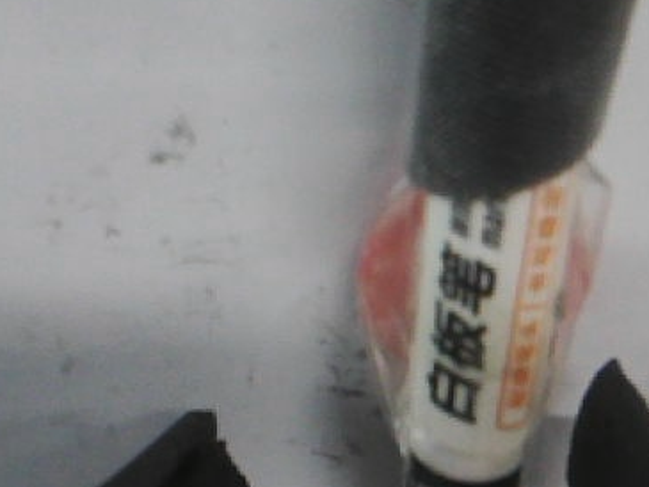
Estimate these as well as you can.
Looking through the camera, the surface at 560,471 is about 13.2 cm away.
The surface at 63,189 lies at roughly 11.9 cm from the camera.
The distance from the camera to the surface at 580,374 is 12.3 cm.
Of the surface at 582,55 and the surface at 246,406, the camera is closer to the surface at 582,55.
